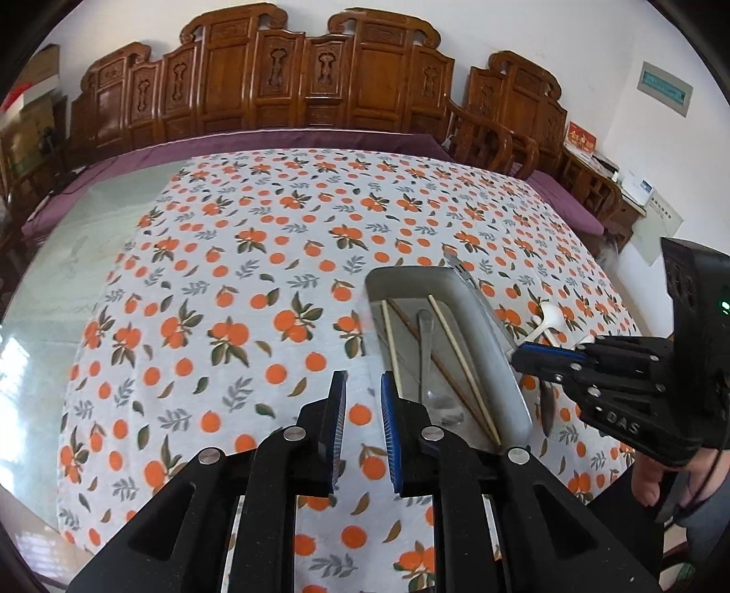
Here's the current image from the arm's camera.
the dark chopstick seen at (451, 379) distance from viewpoint:
274 millimeters.
the worktop seen at (228, 283) z distance from camera:
314 millimeters.
pixel (348, 435) vs pixel (443, 255) farther:
Pixel (443, 255).
lens-to-pixel (208, 300) distance:
295 millimeters.
